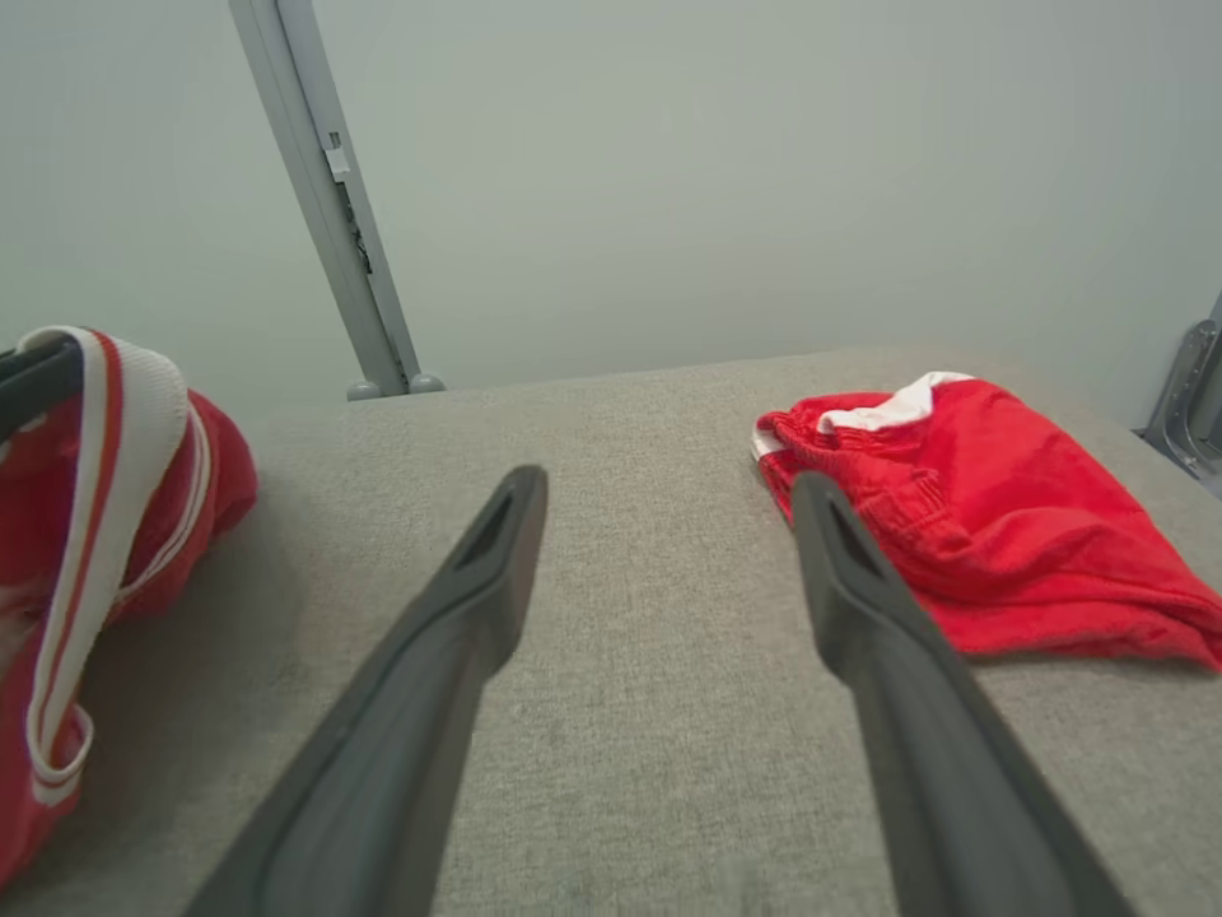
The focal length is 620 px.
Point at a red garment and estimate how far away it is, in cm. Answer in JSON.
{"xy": [1035, 558], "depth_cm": 22.2}
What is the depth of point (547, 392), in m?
0.428
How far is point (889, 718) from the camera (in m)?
0.070
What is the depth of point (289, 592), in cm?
26.7
